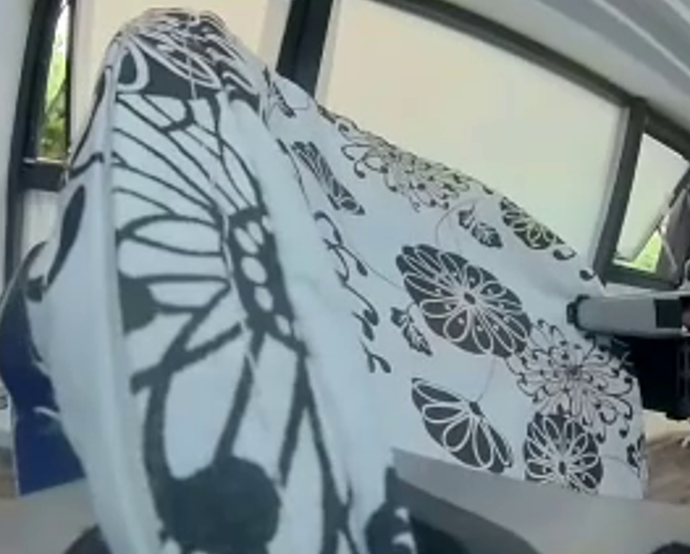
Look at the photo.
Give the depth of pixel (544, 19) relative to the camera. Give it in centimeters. 122.6 centimeters.
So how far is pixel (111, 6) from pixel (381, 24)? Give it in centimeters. 97.4 centimeters.
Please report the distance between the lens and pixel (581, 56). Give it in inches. 57.9 inches.
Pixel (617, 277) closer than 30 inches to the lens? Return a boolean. False
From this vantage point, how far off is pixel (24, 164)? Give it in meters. 0.985 meters.
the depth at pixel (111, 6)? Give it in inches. 41.0 inches.
